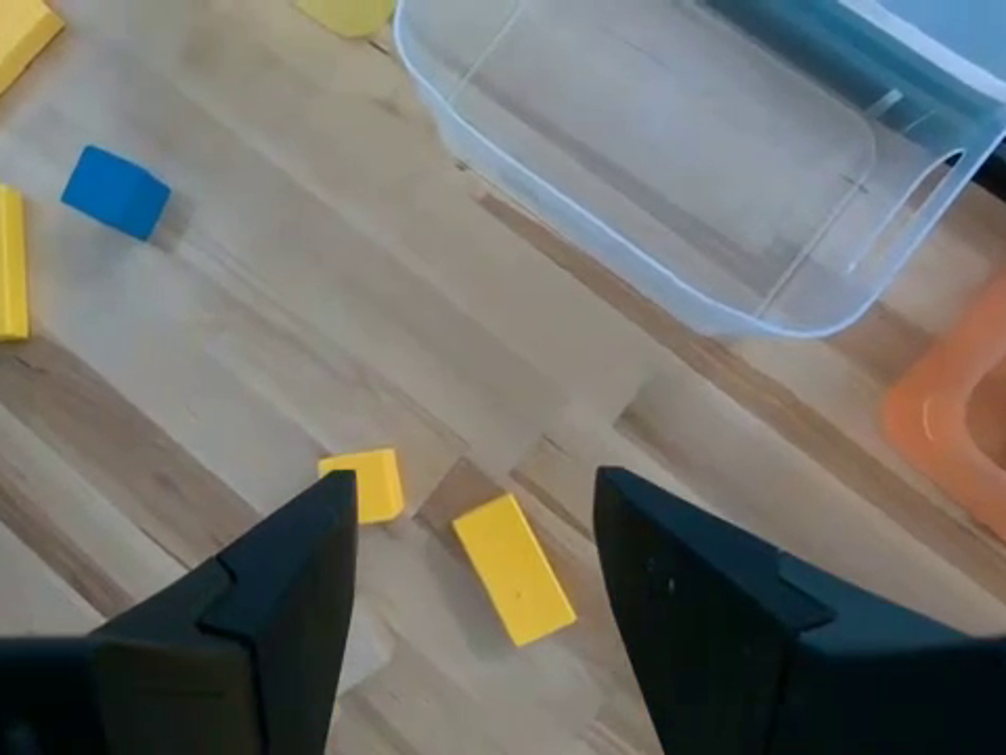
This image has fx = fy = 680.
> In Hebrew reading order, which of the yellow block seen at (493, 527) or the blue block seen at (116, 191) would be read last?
The blue block.
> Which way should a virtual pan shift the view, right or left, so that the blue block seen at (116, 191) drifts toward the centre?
Left.
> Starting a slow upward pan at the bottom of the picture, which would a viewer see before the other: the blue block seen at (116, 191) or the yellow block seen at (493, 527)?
The yellow block.
